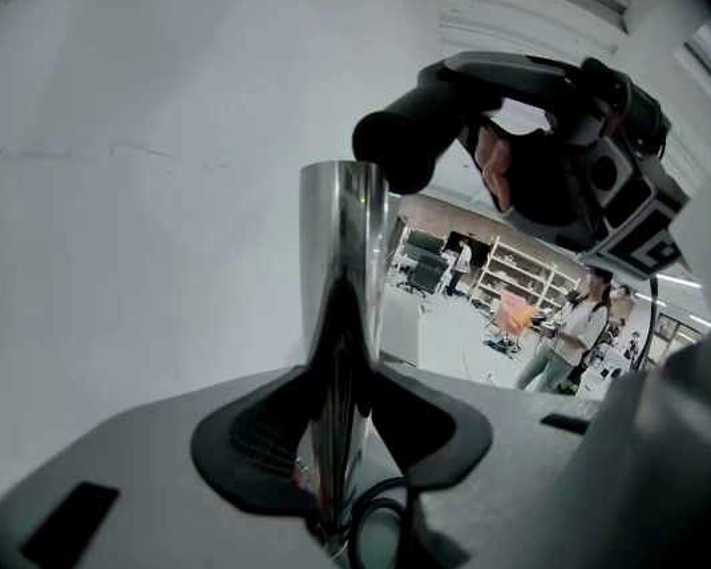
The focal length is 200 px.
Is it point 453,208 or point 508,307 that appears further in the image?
point 453,208

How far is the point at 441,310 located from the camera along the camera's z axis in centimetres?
471.7

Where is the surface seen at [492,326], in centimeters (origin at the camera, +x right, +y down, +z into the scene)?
(380.0, 119.5, 502.1)

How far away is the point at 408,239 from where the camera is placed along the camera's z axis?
3.605 metres

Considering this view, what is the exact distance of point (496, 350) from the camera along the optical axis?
4137mm

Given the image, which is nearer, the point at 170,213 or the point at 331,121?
the point at 170,213

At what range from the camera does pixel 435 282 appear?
3.426 meters

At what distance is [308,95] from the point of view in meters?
0.315

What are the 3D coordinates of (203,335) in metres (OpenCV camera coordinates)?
(-0.310, 0.111, 0.347)

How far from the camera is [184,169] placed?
192 millimetres

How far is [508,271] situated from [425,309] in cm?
348.8

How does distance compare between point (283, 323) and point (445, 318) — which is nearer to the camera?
point (283, 323)

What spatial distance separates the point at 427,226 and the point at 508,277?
3.066m

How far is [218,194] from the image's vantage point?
0.263 metres

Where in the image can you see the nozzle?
(448, 105)

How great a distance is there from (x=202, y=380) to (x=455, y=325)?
4851mm

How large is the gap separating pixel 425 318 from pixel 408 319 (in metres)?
3.119

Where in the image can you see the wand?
(343,279)

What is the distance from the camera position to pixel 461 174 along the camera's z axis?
12.714ft
